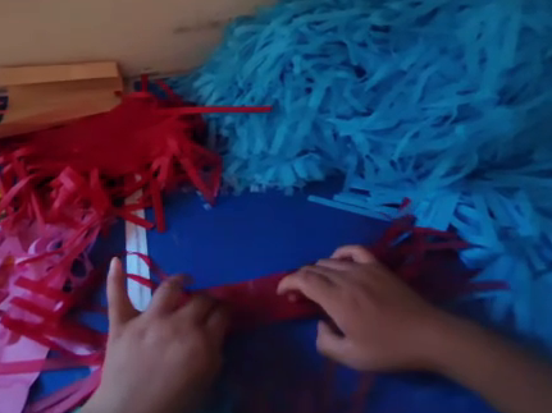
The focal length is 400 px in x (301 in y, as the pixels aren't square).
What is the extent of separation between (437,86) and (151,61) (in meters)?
0.410

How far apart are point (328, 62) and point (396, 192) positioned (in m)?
0.208

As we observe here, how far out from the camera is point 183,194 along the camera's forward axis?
48.9 cm

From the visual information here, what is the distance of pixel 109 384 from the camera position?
13.28 inches

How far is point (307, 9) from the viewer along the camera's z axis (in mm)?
393

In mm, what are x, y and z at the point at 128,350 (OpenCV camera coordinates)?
(-109, 133, 340)

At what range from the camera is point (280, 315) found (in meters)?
0.443

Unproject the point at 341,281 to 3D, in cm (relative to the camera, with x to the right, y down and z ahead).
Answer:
(5.2, 7.6, 37.6)

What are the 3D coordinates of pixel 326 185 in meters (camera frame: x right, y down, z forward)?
(0.060, -0.035, 0.504)

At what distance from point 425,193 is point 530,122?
0.464 ft

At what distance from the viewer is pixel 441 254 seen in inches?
18.18

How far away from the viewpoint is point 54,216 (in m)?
0.443

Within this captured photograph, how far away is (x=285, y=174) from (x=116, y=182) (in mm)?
208

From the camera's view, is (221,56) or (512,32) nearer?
(512,32)

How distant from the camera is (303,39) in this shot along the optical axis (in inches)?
15.69

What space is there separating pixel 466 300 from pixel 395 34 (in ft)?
1.127

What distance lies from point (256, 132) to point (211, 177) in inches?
3.50

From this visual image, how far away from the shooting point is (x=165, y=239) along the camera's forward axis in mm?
470

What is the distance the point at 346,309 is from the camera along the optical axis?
0.364 m
